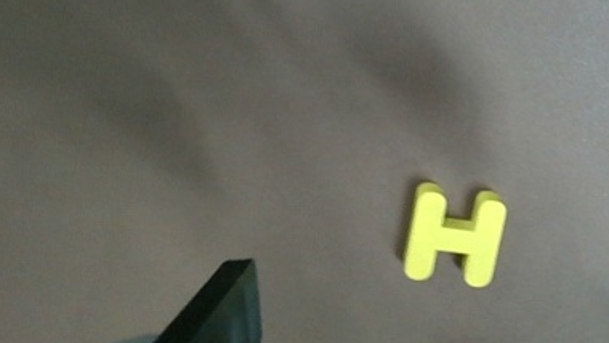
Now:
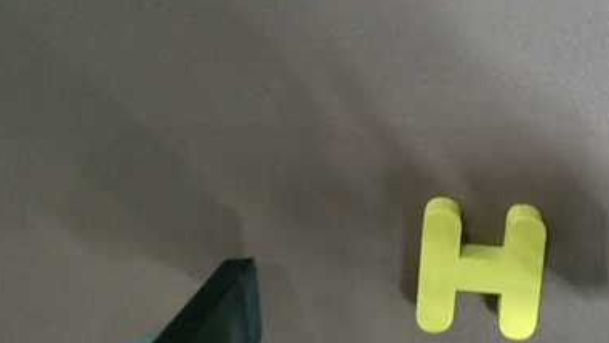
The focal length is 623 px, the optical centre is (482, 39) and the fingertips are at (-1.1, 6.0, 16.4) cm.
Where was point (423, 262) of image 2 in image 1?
[414, 229]
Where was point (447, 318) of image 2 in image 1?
[428, 270]
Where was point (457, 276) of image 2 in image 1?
[438, 240]
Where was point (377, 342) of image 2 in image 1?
[371, 287]
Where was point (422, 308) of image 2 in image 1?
[409, 262]
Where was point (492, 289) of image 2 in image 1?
[463, 250]
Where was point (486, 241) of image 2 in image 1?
[461, 215]
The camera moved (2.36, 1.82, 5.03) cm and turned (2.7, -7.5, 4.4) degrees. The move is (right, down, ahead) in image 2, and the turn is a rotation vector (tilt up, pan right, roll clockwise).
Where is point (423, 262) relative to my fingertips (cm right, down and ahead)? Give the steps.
In image 1: (414, 229)
Lens distortion: small
Corrected for the turn = (414, 229) rotated by (-2.7, 7.5, -4.4) degrees = (511, 262)
Parallax in x = 511 − 423 = 88 px
Pixels from centre = 511 − 482 = 29 px
Depth = (focal length × move right − pixels from centre × move ahead) ÷ parallax = (623 × 2.36 − 29 × 5.03) ÷ 88 = (1470.28 − 145.87) ÷ 88 = 1324.41 ÷ 88 = 15.1 cm
Right of the camera = (x − centre x) × depth ÷ focal length = (423 − 482) × 15.1 ÷ 623 = -1.4 cm
Down from the camera = (y − centre y) × depth ÷ focal length = (262 − 39) × 15.1 ÷ 623 = 5.4 cm
Offset = (right, down, depth) − fingertips = (-1.4, 5.4, 15.1) − (-1.1, 6.0, 16.4) = (-0.3, -0.6, -1.3) cm
Between the fingers? yes
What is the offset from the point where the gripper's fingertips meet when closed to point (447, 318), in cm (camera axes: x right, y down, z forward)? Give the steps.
In image 1: (428, 270)
Lens distortion: small
Corrected for the turn = (428, 270) rotated by (-2.7, 7.5, -4.4) degrees = (529, 304)
Parallax in x = 529 − 447 = 82 px
Pixels from centre = 529 − 482 = 47 px
Depth = (focal length × move right − pixels from centre × move ahead) ÷ parallax = (623 × 2.36 − 47 × 5.03) ÷ 82 = (1470.28 − 236.41) ÷ 82 = 1233.87 ÷ 82 = 15.0 cm
Right of the camera = (x − centre x) × depth ÷ focal length = (447 − 482) × 15.0 ÷ 623 = -0.8 cm
Down from the camera = (y − centre y) × depth ÷ focal length = (318 − 39) × 15.0 ÷ 623 = 6.7 cm
Offset = (right, down, depth) − fingertips = (-0.8, 6.7, 15.0) − (-1.1, 6.0, 16.4) = (0.3, 0.7, -1.4) cm
Between the fingers? yes
